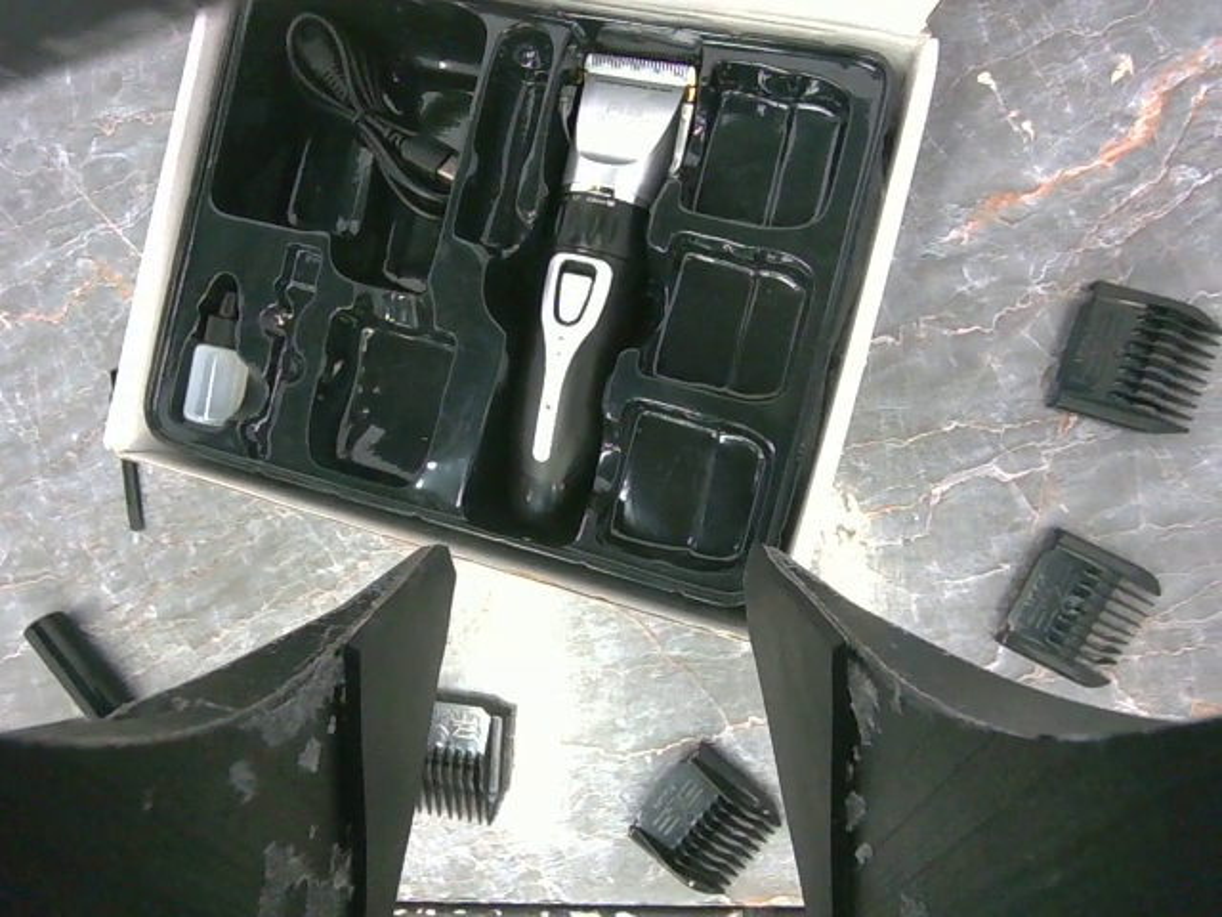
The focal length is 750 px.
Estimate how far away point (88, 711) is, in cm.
35.3
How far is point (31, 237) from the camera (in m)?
0.374
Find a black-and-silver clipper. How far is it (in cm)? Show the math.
Position in the image: (638, 104)
Endpoints: (556, 518), (644, 60)
Span in pixels = √((644 - 556)² + (518 - 60)²) = 466 px
Real span ≈ 17.5 cm
Distance from the camera = focal length × real span / span in pixels = 750 × 17.5 / 466 = 28.2 cm
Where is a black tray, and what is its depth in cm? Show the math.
Position in the image: (384, 316)
Endpoints: (197, 183), (843, 345)
Span in pixels = √((843 - 197)² + (345 - 183)²) = 666 px
Real span ≈ 25.5 cm
Distance from the camera = focal length × real span / span in pixels = 750 × 25.5 / 666 = 28.7 cm
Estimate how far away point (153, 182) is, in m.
0.361
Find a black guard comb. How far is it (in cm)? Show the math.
Position in the image: (1083, 602)
Endpoints: (1049, 667), (1111, 553)
Span in pixels = √((1111 - 1049)² + (667 - 553)²) = 130 px
Real span ≈ 4.8 cm
Distance from the camera = focal length × real span / span in pixels = 750 × 4.8 / 130 = 27.7 cm
